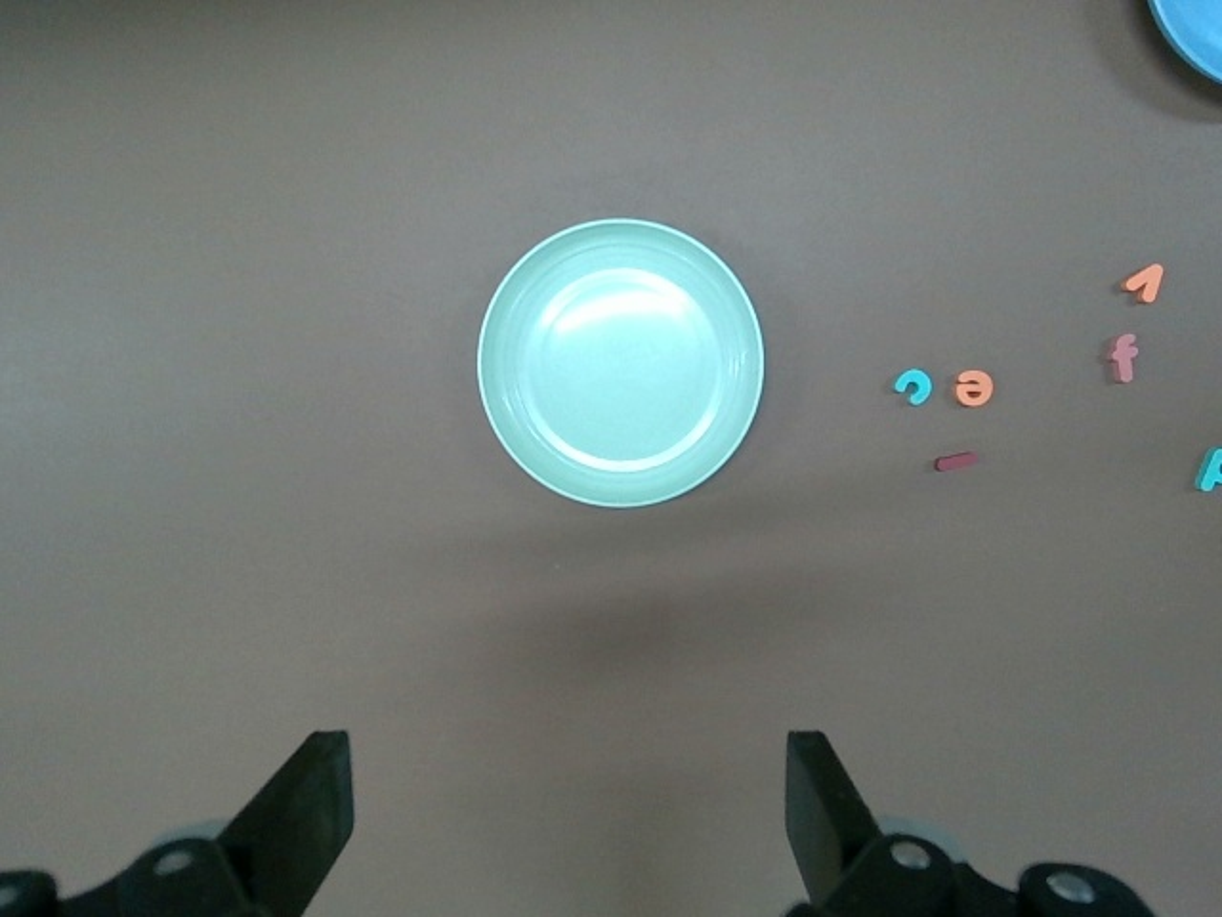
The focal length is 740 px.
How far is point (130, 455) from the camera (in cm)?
56.2
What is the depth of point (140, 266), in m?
0.542
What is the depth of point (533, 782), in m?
0.583
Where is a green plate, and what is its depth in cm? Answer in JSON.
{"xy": [621, 344], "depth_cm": 52.5}
